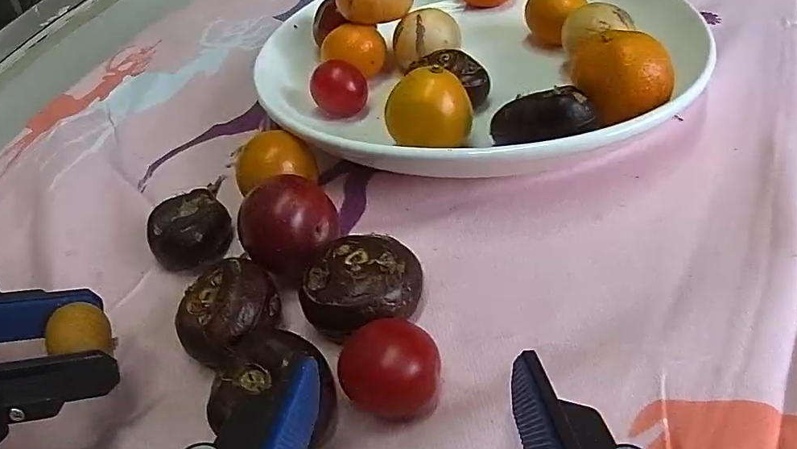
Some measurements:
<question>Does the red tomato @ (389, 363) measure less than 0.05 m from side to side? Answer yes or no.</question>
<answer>Yes.</answer>
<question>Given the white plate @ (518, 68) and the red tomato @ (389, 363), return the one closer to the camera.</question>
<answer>The red tomato.</answer>
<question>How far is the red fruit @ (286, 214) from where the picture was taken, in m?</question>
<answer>Approx. 0.173 m.</answer>
